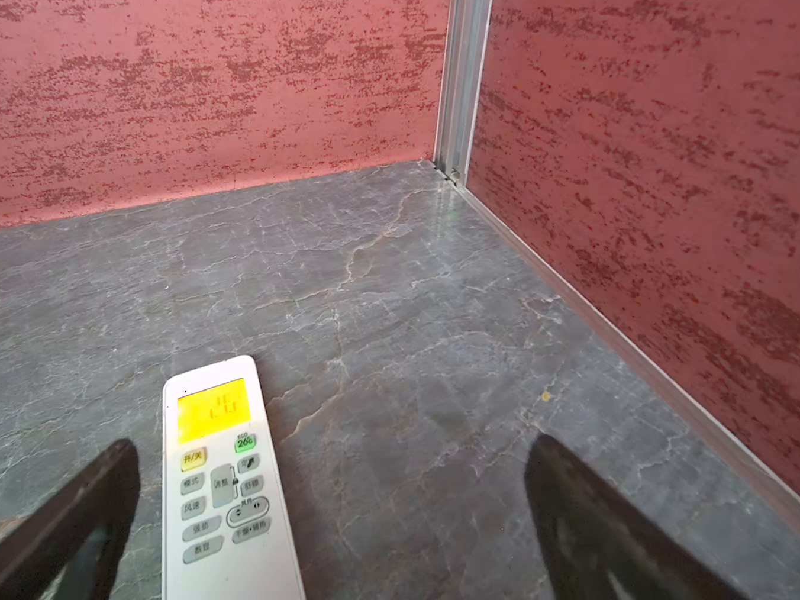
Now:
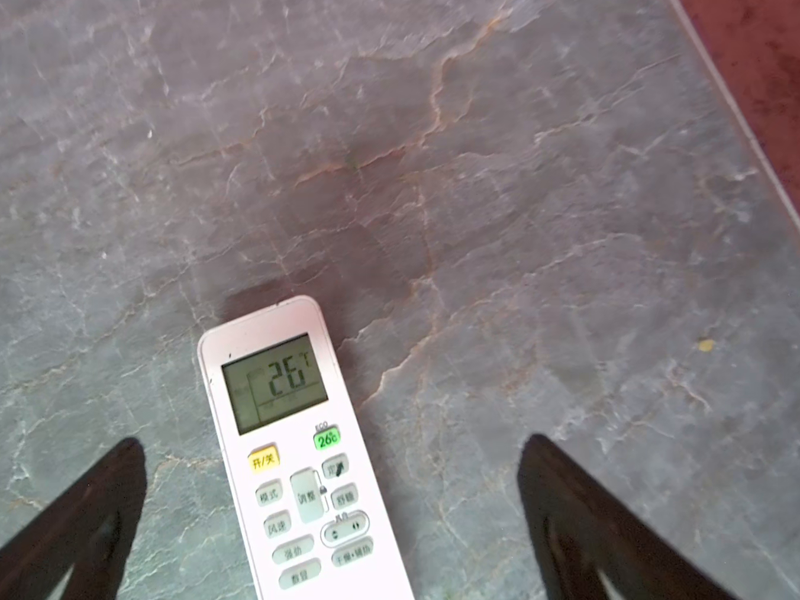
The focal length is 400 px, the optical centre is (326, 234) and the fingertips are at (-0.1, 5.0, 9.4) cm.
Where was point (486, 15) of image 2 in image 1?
[380, 231]
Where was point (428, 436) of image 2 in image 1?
[331, 465]
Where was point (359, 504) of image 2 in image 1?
[263, 492]
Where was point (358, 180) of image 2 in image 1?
[295, 307]
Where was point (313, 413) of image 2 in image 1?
[238, 428]
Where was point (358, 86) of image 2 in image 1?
[301, 263]
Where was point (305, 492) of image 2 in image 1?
[220, 479]
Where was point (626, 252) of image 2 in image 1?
[478, 342]
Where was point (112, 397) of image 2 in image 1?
[87, 439]
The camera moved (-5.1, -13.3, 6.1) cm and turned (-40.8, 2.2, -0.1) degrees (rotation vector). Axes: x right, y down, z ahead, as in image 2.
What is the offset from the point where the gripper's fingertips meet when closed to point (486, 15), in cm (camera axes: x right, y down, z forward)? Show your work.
In image 1: (380, 231)
Lens distortion: small, but non-square pixels can throw off triangulation
Depth ~ 22.2 cm
Right of the camera ~ 8.9 cm
Down from the camera ~ -11.4 cm
Offset = (right, down, depth) - fingertips = (8.9, -11.4, 22.2) - (-0.1, 5.0, 9.4) = (9.0, -16.4, 12.8) cm
Would closing now pinch that exact spot? no
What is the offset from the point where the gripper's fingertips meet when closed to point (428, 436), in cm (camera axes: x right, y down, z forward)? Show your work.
In image 1: (331, 465)
Lens distortion: small
Corrected for the turn = (331, 465) rotated by (40.8, -2.2, 0.1) degrees = (315, 158)
Disparity in y = 158 - 436 = -278 px
Pixels from centre = 158 - 234 = -76 px
Depth = (focal length * move down - pixels from centre * move ahead) / disparity = (400 * (-13.3) - (-76) * 6.1) / (-278) = (-5320 - (-463.6)) / (-278) = -4856.4 / (-278) = 17.5 cm
Right of the camera ~ 4.5 cm
Down from the camera ~ 8.3 cm
Offset = (right, down, depth) - fingertips = (4.5, 8.3, 17.5) - (-0.1, 5.0, 9.4) = (4.6, 3.3, 8.1) cm
Would closing now pinch that exact spot? no
